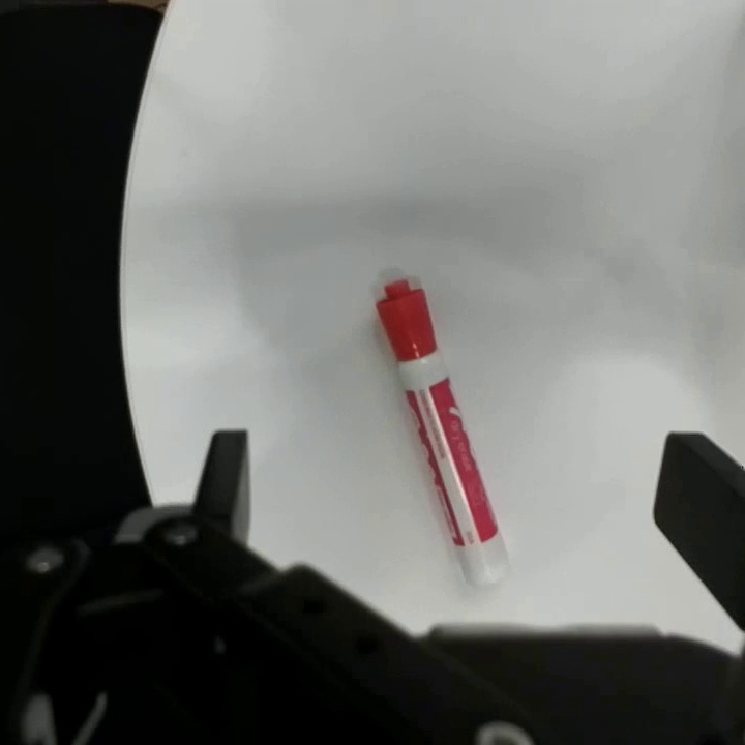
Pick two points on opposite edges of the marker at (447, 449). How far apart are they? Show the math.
True size ≈ 12.2 cm
Edge pixels: (394, 282), (490, 582)
Size in the image = √((490 - 394)² + (582 - 282)²) = 315 px
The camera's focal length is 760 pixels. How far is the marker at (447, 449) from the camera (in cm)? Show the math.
Distance from the camera = focal length · true size / size in the image = 760 · 12.2 / 315 = 29.4 cm
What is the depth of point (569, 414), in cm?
28.6
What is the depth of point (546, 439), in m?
0.29
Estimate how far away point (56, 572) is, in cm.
10.4
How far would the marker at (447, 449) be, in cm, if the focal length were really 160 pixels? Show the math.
Distance from the camera = focal length · true size / size in the image = 160 · 12.2 / 315 = 6.2 cm
